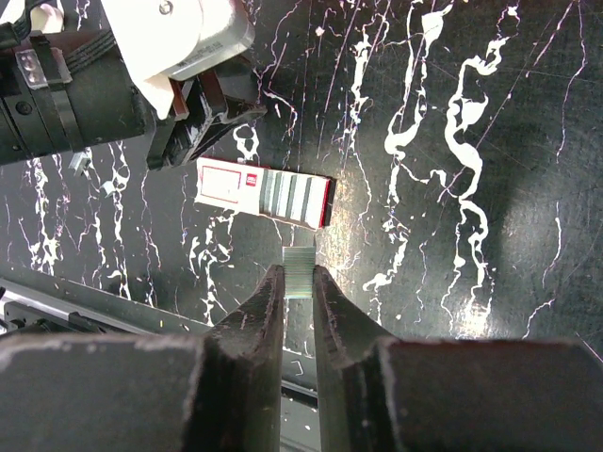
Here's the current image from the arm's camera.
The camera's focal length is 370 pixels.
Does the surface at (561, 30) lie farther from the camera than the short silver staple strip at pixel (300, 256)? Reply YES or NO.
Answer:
YES
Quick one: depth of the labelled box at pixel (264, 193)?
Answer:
The depth is 29.8 centimetres.
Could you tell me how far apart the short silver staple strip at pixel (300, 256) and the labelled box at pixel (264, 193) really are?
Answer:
Straight line: 16.4 centimetres.
